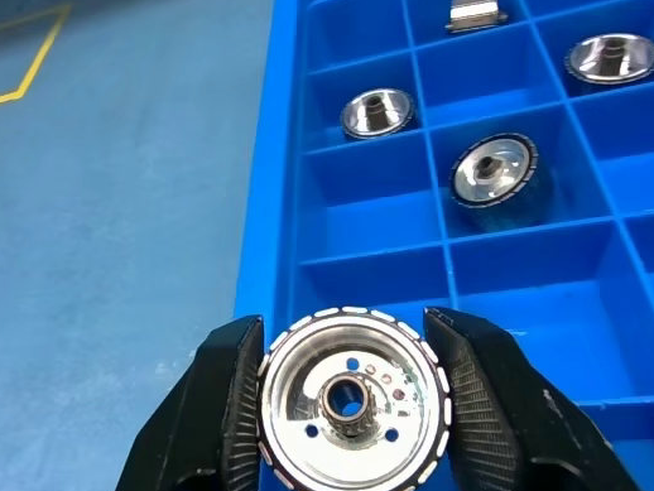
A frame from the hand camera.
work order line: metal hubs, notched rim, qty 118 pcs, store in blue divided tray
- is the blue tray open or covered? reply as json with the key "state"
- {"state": "open"}
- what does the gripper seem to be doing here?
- it seems to be moving a shiny metal part into or out of a divided blue tray.
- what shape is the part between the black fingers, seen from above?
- round, with a hole in the middle
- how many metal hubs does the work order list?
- 118 pcs
- For this image, determine the depth of the metal roller seen at (352, 407). (Unit: metres)
- 0.095 metres
